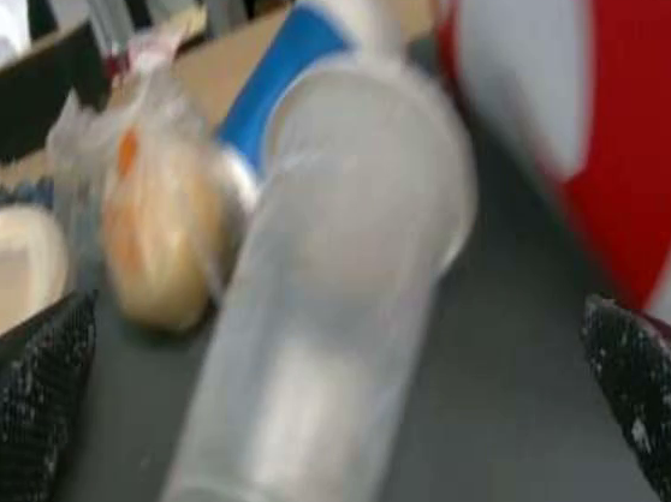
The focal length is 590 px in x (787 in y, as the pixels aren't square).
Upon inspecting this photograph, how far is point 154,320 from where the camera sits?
297 mm

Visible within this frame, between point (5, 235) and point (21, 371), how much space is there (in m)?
0.25

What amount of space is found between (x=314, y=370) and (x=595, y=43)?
114 millimetres

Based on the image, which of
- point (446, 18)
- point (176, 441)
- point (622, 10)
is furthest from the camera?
point (446, 18)

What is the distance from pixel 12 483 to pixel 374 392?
116 millimetres

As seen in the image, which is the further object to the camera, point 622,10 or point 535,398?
point 535,398

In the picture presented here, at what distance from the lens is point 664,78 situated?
160 millimetres

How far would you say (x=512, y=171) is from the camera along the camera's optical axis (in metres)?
0.31

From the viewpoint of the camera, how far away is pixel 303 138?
21.9cm

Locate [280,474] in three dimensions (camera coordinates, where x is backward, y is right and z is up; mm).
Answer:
(-157, -15, -46)

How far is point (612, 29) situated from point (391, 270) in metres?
0.08

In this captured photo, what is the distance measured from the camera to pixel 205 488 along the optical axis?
155 mm

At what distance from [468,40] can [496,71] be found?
0.03 meters

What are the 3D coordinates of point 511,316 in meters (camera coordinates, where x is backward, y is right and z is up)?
(-0.239, 0.070, -0.020)

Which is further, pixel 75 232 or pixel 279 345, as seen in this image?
pixel 75 232

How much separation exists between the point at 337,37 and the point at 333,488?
22.5cm

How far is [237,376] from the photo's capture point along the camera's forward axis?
0.17m

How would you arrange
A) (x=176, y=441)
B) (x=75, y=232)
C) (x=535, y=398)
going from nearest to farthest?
1. (x=535, y=398)
2. (x=176, y=441)
3. (x=75, y=232)

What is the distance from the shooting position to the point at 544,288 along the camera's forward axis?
24.4 centimetres

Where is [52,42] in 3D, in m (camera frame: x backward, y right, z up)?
(-0.617, -0.311, 0.172)

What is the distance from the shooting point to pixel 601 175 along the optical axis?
0.20 m

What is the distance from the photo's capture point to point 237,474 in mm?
155

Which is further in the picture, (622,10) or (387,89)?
(387,89)
